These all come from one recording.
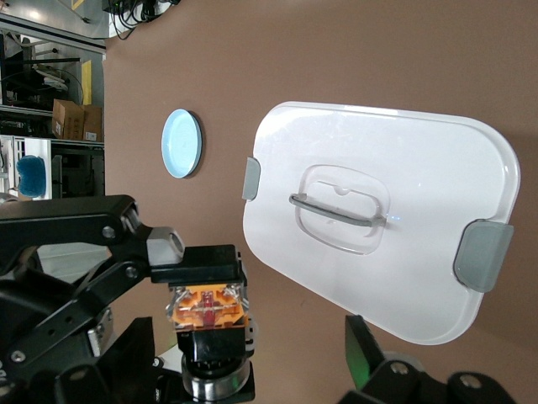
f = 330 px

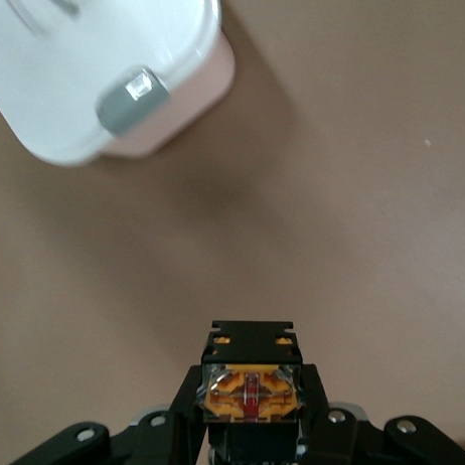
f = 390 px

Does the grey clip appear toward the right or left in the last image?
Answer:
left
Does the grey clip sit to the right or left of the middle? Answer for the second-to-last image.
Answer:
right
